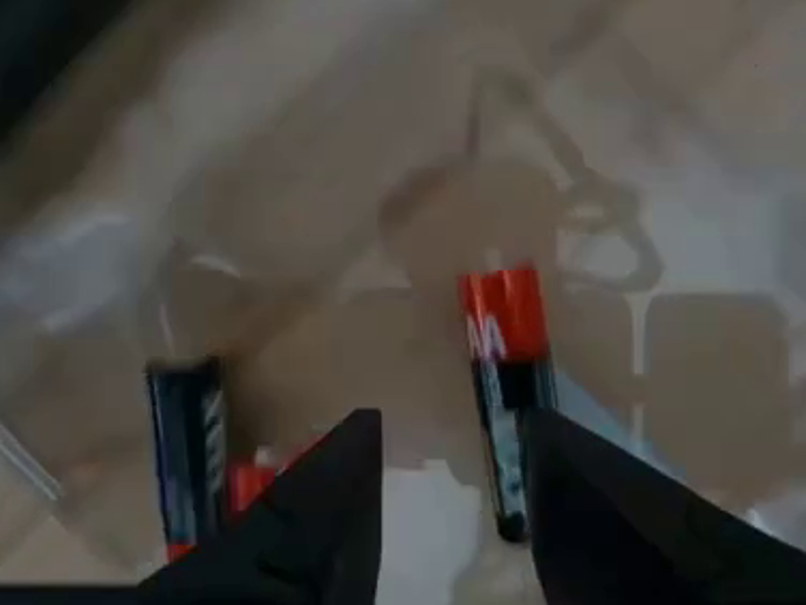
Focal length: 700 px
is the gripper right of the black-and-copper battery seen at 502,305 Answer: No
